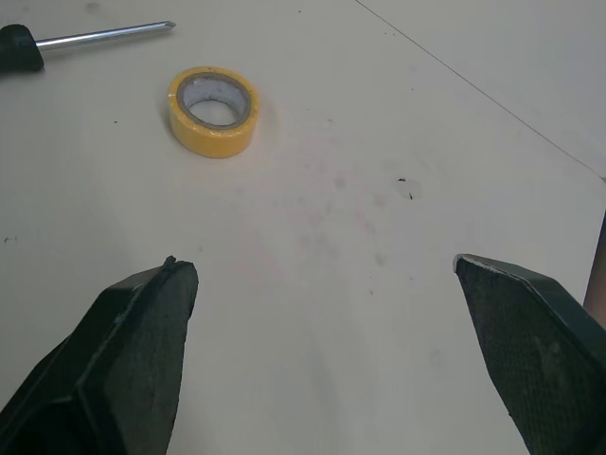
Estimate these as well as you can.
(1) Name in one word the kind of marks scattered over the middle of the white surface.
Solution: Spots
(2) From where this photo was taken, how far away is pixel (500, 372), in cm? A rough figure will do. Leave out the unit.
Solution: 8
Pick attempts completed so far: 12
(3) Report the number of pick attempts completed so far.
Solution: So far, 12 pick attempts have been completed.
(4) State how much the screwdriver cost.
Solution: Can't tell from the photo.
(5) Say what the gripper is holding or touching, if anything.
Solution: The gripper isn't holding anything.
